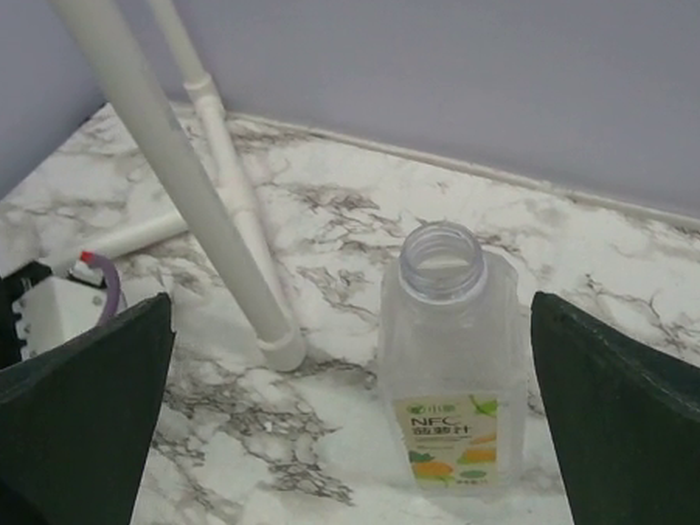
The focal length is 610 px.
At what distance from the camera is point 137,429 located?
0.429ft

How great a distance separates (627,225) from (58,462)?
52.4 cm

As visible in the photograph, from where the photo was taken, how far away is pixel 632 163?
20.56 inches

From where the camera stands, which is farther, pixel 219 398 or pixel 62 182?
pixel 62 182

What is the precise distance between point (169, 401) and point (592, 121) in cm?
42.9

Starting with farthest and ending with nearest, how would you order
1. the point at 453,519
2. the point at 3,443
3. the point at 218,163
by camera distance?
1. the point at 218,163
2. the point at 453,519
3. the point at 3,443

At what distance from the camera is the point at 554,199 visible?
1.853 feet

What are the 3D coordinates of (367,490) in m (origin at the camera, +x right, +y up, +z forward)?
(0.012, -0.161, 0.440)

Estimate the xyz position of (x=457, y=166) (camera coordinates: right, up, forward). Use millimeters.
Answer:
(109, 97, 614)

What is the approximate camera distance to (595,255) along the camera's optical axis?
0.518m

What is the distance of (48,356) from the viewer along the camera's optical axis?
110mm

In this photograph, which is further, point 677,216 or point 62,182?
point 62,182

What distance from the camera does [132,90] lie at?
11.41 inches

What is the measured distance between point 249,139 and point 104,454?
62.1 cm

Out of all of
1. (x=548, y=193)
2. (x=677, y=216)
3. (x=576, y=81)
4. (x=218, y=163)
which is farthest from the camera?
(x=218, y=163)

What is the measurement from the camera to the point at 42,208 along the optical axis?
70.3 cm

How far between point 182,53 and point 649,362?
0.682 meters

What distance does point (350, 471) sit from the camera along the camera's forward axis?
0.451 m

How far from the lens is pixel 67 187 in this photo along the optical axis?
0.718 metres

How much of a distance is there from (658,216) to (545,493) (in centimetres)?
27.0

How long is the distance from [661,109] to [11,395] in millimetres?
501

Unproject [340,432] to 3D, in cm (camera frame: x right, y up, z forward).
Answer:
(-0.7, -12.9, 47.0)

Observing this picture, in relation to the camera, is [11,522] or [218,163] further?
[218,163]
